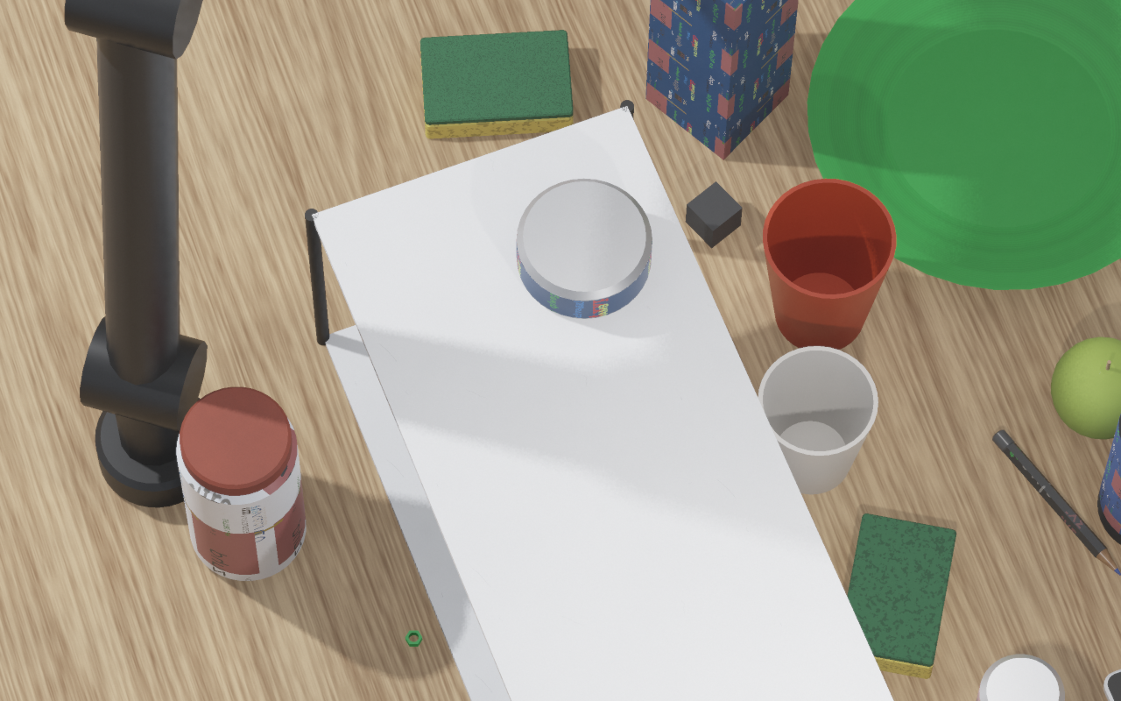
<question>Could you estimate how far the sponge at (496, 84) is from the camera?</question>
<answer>around 10.5 feet</answer>
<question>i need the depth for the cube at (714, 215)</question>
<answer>around 10.4 feet</answer>
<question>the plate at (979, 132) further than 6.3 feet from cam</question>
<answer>yes</answer>
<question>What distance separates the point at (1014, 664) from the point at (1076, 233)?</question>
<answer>around 1.3 feet</answer>
